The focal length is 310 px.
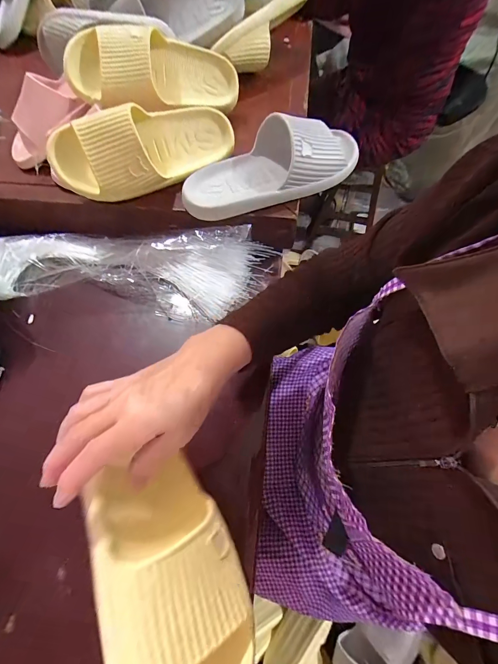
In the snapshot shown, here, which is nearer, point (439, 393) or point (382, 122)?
point (439, 393)

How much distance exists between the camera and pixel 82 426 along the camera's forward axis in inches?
9.45

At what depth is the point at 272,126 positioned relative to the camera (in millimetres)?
429

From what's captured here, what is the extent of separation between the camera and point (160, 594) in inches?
7.99

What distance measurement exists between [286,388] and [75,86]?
1.864 ft

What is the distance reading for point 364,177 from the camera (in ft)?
4.464

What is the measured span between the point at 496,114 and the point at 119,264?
151.7cm

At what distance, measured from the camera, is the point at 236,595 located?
0.779ft

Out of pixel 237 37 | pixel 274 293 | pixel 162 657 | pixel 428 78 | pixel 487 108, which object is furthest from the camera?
pixel 487 108

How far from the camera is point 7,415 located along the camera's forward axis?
0.417 m

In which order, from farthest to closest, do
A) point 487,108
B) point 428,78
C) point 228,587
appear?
1. point 487,108
2. point 428,78
3. point 228,587

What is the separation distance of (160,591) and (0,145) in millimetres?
675

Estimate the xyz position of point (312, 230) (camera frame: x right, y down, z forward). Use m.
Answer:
(0.299, -0.478, 1.486)

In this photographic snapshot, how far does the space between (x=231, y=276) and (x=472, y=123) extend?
1364 mm

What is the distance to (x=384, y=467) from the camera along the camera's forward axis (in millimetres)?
251

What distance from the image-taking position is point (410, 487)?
0.751ft

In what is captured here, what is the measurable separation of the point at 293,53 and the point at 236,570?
836 millimetres

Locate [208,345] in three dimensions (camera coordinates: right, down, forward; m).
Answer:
(-0.037, 0.012, 0.285)

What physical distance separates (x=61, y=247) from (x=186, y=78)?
0.328 m

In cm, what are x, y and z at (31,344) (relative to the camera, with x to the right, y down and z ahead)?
(-30.5, 1.7, 44.0)

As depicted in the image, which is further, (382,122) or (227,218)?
(382,122)

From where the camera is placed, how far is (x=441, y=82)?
32.80 inches

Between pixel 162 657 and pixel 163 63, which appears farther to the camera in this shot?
pixel 163 63
